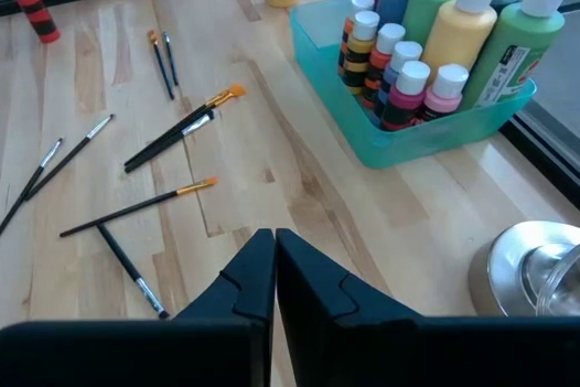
Is the pink bottle at (443, 93) wider than 2 inches across? Return JSON.

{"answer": false}

Given the location of the pink bottle at (443, 93), what camera-frame translation (left/right, up/down, forward/back) would bring the translucent green plastic tray at (385, 149) to it? Answer in inches. Use signs: + is left and up and forward. Return JSON.

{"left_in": -1.7, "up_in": 2.0, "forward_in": -1.1}

To land on the yellow bottle at (465, 18), should the pink bottle at (443, 93) move up or down on screen? Return JSON.

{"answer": "up"}

